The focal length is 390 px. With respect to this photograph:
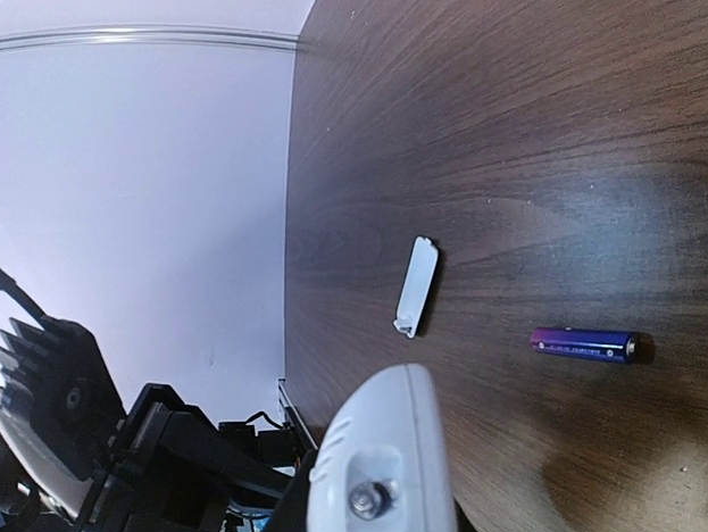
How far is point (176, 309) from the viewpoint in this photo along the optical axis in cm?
68.9

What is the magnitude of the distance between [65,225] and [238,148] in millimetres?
388

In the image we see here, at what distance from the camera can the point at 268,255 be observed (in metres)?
0.743

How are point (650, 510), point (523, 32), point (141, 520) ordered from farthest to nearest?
point (523, 32) → point (141, 520) → point (650, 510)

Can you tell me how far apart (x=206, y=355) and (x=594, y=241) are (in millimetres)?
726

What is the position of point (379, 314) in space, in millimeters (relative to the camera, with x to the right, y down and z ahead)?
(19, 37, 296)

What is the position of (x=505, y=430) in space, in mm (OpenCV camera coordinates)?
(69, 76, 157)

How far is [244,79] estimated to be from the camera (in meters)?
0.721

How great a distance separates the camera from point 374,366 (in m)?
0.301

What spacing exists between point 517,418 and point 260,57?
2.697 feet

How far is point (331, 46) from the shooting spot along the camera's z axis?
44.2 centimetres

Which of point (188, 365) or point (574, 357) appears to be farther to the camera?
point (188, 365)

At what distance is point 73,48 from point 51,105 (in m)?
0.139

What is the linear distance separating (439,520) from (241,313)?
2.353 ft

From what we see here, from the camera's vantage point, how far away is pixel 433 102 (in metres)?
0.217

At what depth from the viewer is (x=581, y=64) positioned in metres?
0.114

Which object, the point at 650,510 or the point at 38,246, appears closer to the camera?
the point at 650,510

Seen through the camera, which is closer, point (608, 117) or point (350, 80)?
point (608, 117)

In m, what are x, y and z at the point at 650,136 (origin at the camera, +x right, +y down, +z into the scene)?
(0.093, -0.040, 0.092)

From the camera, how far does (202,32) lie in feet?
2.194

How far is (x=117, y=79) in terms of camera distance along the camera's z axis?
63.2 centimetres

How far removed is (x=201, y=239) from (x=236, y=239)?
0.228 ft

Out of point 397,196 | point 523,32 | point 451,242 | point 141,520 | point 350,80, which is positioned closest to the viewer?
point 141,520
